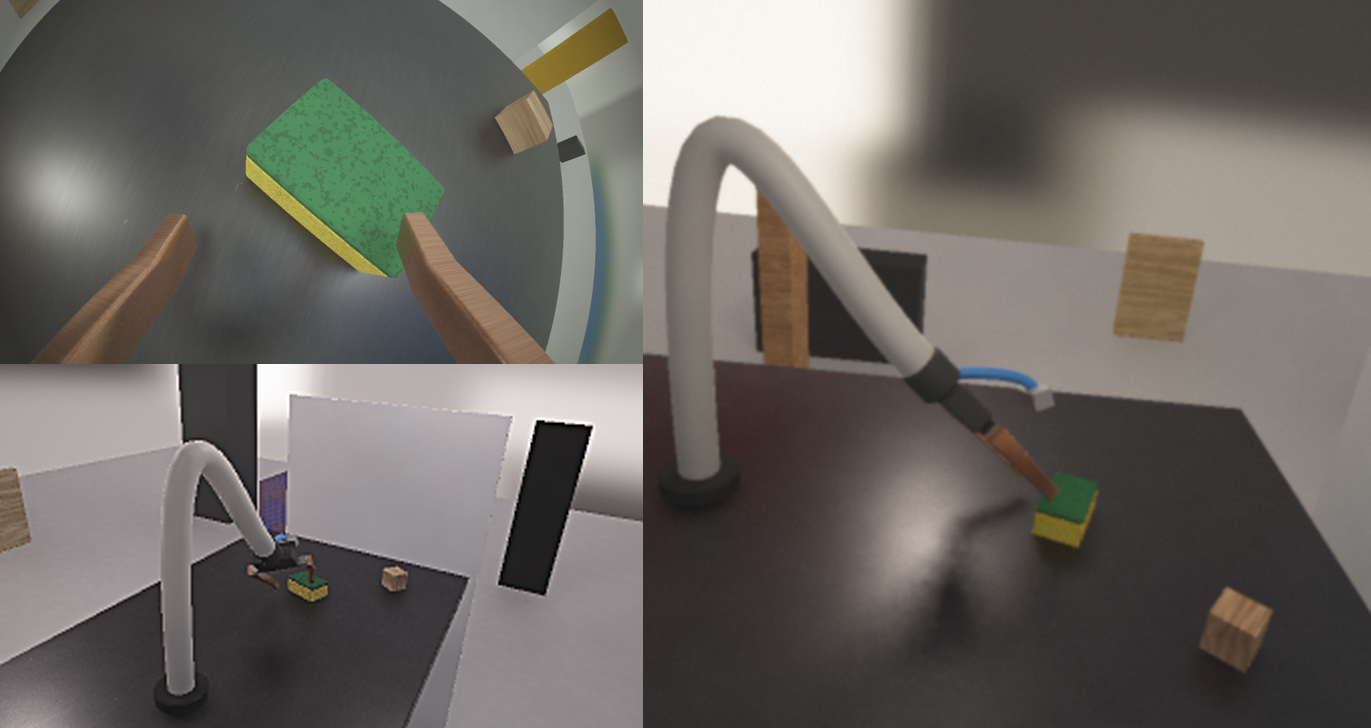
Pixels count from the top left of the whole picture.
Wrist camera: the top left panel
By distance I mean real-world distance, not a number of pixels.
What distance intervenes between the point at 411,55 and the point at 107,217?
0.261 m

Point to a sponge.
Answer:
(342, 178)

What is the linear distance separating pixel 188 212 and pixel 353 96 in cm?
12.7

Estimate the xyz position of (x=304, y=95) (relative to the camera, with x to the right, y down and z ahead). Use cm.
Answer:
(-0.8, -3.9, 11.0)

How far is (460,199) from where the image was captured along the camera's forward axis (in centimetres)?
17.2

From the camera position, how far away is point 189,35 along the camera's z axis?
141 mm

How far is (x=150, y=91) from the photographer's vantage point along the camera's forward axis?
124 millimetres

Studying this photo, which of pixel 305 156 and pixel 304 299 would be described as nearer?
pixel 305 156

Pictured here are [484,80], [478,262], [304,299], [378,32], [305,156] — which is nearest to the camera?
[305,156]

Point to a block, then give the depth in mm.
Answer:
(525,123), 189 mm

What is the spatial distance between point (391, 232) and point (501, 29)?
0.586 m

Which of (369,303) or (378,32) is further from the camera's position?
(378,32)

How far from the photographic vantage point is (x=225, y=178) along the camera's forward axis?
0.127 meters

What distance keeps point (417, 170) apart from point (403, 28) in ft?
0.571

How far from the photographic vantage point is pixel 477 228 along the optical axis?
17.1 cm

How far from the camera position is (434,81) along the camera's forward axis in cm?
19.8

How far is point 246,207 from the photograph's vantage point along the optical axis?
127 millimetres

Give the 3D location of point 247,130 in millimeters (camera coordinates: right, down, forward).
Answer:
(-42, -30, 137)

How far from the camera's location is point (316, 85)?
4.46 inches
